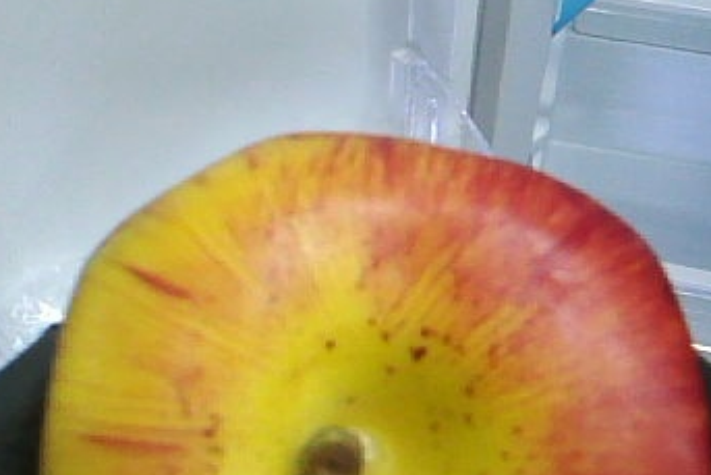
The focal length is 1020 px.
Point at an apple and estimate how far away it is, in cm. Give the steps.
Location: (378, 424)
Edges: (48, 405), (705, 405)
Apparent span = 705 - 48 = 657 px
Actual span ≈ 5.8 cm
Distance = focal length * actual span / apparent span = 1020 * 5.8 / 657 = 9.0 cm
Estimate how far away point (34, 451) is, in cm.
9.1
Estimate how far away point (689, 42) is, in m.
1.21
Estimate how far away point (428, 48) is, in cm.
56.9
